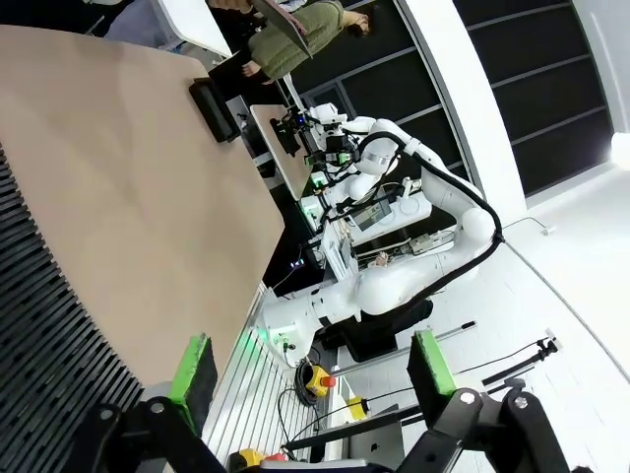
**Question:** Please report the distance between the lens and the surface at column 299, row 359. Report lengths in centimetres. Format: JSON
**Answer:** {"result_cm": 107.5}

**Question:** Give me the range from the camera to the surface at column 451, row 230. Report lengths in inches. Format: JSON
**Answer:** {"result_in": 199.5}

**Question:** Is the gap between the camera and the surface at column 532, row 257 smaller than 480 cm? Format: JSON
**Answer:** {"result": true}

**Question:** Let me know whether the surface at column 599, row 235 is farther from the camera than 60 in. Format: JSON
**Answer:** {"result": true}

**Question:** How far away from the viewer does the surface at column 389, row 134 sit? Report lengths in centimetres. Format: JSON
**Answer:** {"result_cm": 98.1}

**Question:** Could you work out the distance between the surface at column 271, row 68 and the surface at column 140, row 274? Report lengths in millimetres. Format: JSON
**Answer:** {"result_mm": 2250}

